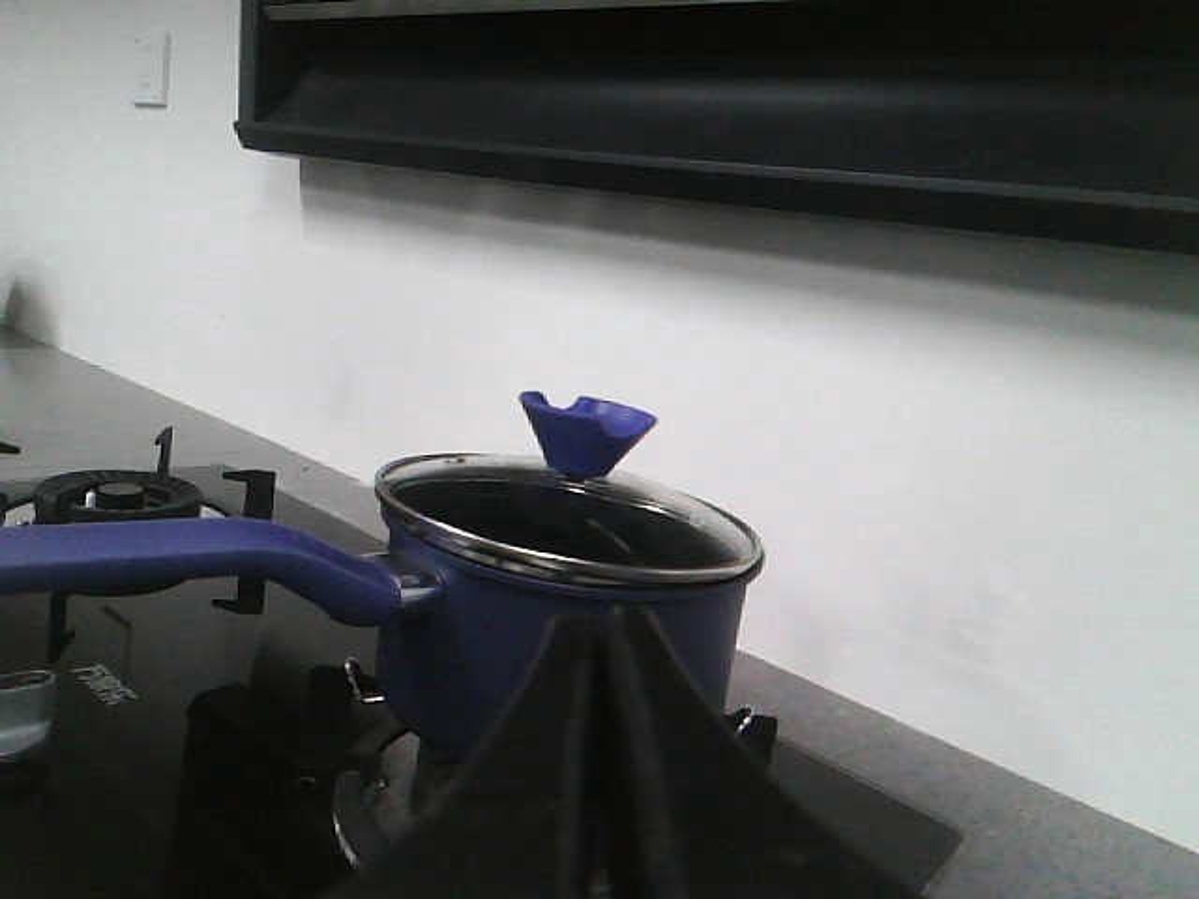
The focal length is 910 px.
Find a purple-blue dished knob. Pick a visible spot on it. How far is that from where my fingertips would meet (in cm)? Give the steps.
Where the fingertips would meet: pixel (612, 678), depth ~ 11.7 cm
Purple-blue dished knob: pixel (589, 435), depth ~ 39.0 cm
Forward = object depth - fingertip depth = 39.0 - 11.7 = 27.3 cm
Right of the fingertips ~ -0.8 cm
Down from the fingertips ~ -2.9 cm
Total distance = sqrt(forward**2 + right**2 + down**2) = sqrt(27.3**2 + (-0.8)**2 + (-2.9)**2) = 27.5 cm
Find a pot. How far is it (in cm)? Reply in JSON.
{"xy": [493, 581], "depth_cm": 33.5}
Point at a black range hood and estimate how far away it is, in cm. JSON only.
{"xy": [1038, 120], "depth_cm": 50.0}
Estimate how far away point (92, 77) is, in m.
1.220
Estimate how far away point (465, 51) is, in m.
0.749
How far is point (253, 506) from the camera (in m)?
0.696
